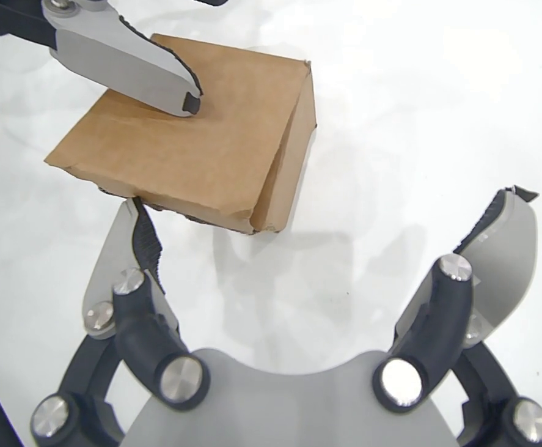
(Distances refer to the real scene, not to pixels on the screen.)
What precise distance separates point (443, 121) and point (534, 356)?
0.163 m

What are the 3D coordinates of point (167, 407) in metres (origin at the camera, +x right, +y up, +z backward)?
(-0.019, -0.034, -0.061)

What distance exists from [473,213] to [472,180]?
0.022m

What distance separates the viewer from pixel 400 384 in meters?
0.056

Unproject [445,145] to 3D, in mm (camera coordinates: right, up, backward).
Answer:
(118, 52, -180)

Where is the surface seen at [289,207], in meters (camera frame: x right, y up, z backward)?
(0.011, 0.011, -0.192)

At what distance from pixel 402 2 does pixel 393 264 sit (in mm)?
191

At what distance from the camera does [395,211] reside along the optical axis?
18.9cm

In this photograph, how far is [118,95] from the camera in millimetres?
130

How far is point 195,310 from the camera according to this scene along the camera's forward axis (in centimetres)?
21.9

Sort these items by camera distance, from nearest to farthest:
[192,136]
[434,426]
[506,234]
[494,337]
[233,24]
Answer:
1. [434,426]
2. [506,234]
3. [192,136]
4. [494,337]
5. [233,24]

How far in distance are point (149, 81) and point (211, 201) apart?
0.163 feet

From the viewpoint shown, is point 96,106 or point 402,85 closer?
point 96,106

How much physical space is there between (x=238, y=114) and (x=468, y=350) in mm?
113

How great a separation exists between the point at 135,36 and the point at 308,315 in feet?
0.587

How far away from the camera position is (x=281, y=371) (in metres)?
0.207

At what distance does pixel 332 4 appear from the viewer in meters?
0.193

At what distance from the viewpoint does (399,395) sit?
2.17 inches

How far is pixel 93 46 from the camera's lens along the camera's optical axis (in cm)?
9.5

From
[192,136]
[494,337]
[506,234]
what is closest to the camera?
[506,234]

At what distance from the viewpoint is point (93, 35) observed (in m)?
0.093

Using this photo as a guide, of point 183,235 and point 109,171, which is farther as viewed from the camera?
point 183,235

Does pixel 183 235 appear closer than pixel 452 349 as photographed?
No
